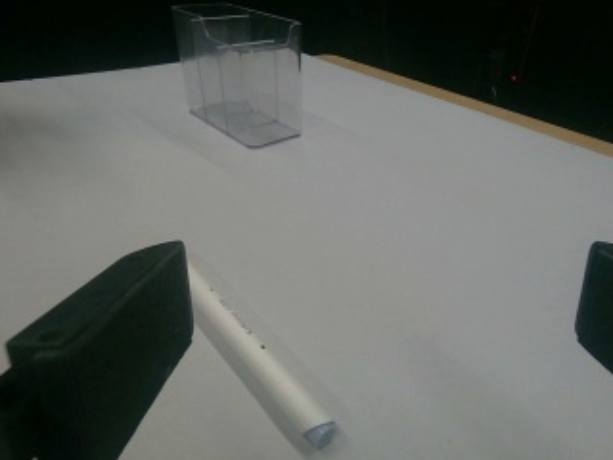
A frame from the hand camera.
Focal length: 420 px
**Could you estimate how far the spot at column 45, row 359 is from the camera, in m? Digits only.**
0.05

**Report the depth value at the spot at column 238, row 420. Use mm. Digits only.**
170

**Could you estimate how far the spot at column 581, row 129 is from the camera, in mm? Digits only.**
1678

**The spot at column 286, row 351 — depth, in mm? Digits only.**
199

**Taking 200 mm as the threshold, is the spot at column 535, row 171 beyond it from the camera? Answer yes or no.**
Yes.

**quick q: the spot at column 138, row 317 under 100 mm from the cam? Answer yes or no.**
Yes.

